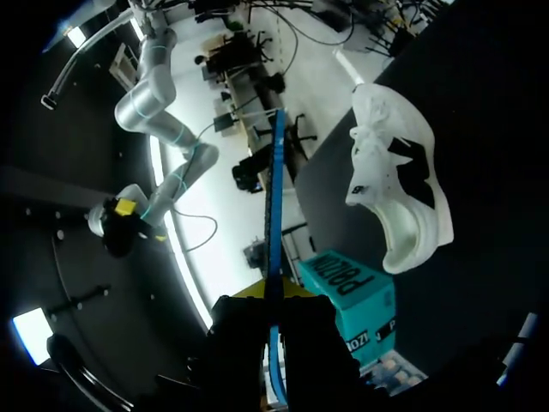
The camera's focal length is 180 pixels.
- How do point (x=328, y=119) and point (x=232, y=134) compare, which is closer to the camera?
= point (x=328, y=119)
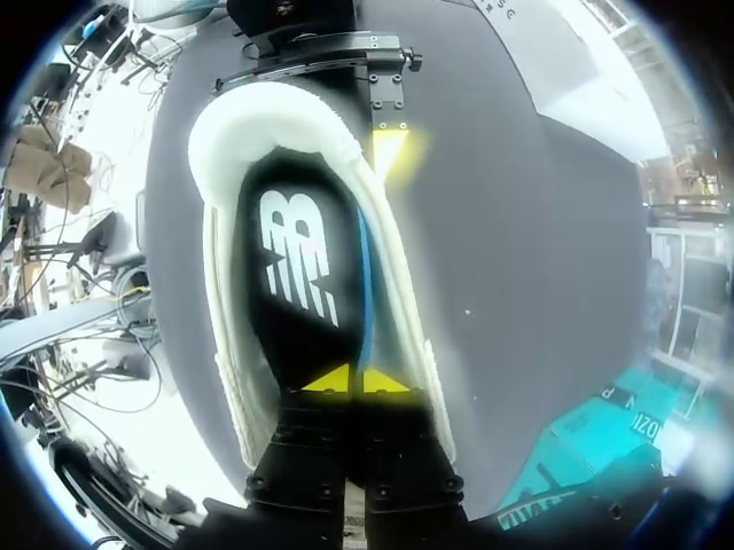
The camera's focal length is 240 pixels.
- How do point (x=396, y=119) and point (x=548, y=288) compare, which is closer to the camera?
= point (x=396, y=119)
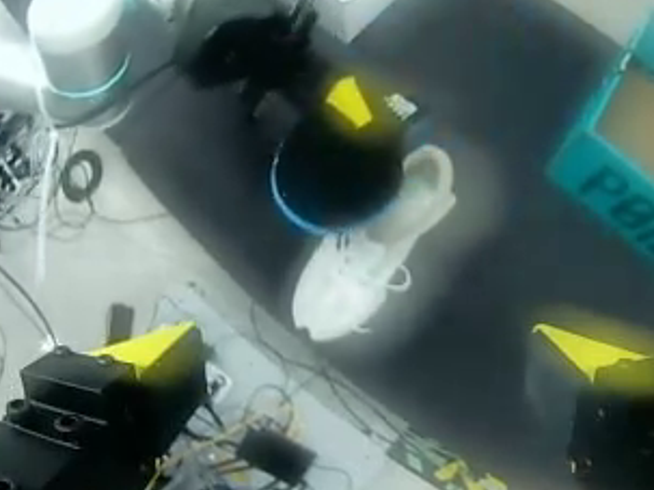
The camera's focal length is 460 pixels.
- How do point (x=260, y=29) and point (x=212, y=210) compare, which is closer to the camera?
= point (x=260, y=29)
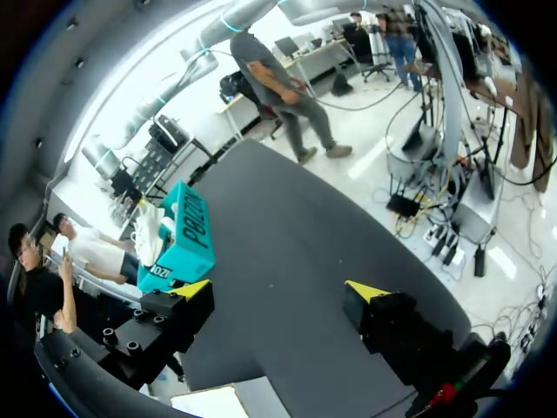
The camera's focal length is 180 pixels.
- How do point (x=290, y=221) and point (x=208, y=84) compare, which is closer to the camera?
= point (x=290, y=221)
